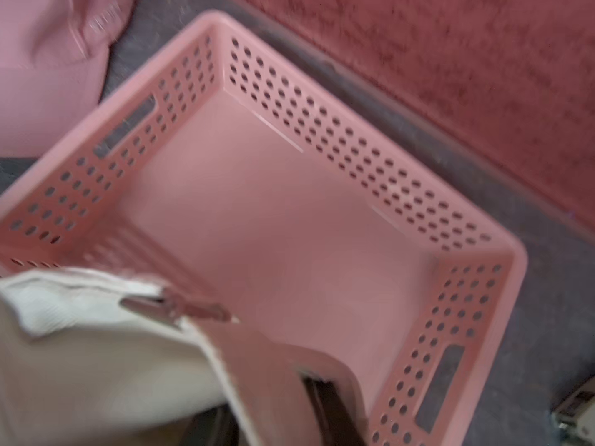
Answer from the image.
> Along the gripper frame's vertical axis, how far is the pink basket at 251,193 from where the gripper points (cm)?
down: 2.5
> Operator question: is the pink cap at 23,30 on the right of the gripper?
no
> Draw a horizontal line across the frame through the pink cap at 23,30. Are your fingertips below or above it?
below
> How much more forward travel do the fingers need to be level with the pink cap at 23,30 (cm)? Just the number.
22.2
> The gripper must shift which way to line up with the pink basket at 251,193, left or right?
left
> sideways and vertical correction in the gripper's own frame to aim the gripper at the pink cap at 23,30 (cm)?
left: 21.6, up: 11.3
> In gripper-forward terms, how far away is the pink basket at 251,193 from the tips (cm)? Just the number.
21.1
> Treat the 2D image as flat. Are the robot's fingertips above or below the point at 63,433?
above
